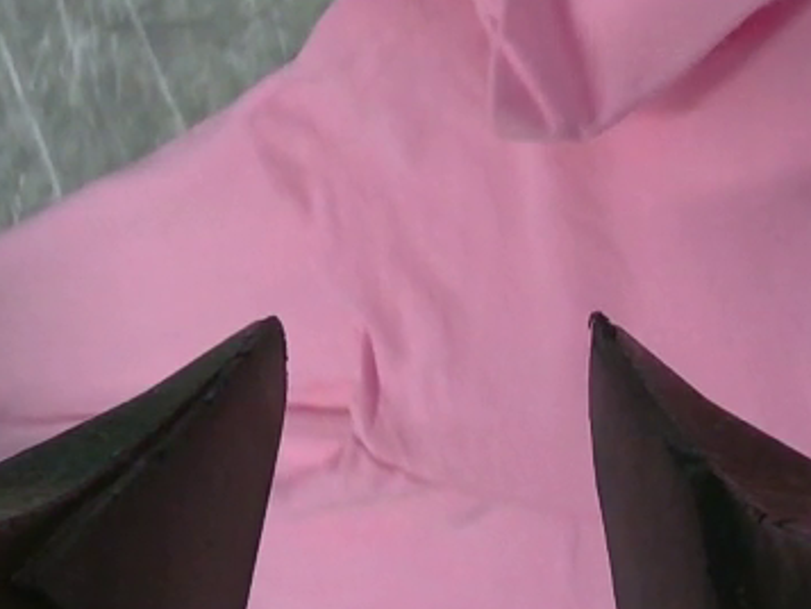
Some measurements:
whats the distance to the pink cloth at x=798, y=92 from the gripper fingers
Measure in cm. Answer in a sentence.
That's about 9 cm.
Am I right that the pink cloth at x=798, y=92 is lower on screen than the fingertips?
No.
